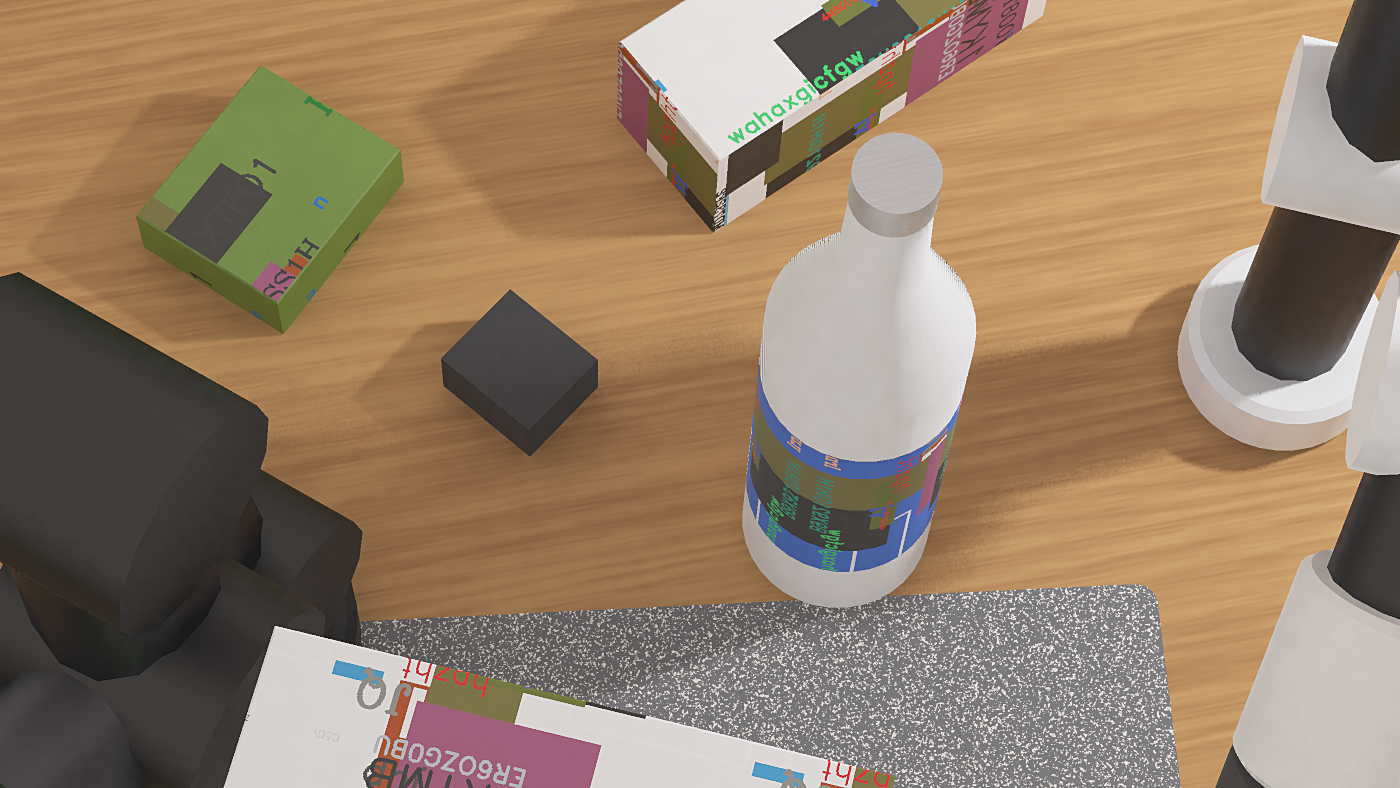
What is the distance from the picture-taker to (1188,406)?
55.11 inches

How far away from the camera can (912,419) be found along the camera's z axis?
119.4cm

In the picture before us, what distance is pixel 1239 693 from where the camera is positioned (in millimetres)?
1349

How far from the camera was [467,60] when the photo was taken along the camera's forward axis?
145.7 cm

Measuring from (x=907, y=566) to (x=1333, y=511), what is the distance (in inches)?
7.15

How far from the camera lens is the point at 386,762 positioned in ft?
3.322

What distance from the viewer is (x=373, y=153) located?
55.24 inches

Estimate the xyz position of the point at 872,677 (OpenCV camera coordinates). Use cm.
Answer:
(6.9, 11.3, 134.6)

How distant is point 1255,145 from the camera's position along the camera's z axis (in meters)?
1.452

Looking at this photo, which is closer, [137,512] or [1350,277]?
[137,512]

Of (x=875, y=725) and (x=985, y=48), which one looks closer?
(x=875, y=725)

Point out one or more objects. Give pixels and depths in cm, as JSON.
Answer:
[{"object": "bottle", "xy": [858, 389], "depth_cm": 117.8}]

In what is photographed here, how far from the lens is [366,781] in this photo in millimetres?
1010

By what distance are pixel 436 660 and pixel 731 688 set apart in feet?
0.388

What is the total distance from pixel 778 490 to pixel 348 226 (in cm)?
23.8

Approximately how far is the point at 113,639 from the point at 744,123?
392mm

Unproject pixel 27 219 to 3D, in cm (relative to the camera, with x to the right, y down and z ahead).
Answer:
(-28.3, -7.4, 141.9)
